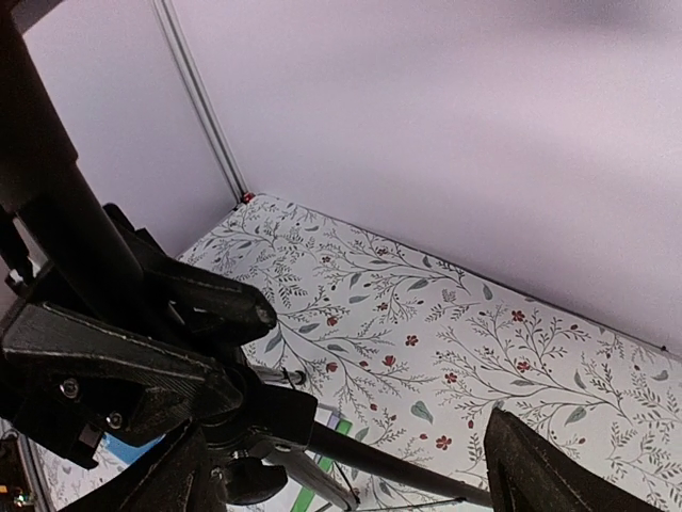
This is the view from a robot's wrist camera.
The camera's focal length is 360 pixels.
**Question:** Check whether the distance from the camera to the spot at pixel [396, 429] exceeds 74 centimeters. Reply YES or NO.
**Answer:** NO.

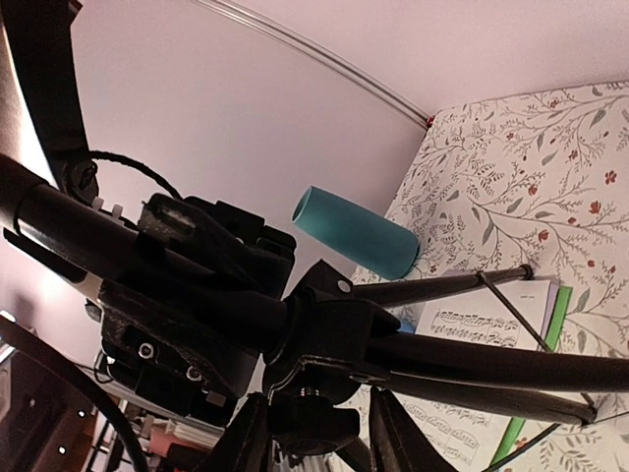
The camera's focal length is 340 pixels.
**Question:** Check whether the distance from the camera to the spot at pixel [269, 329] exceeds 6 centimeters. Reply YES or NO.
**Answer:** YES.

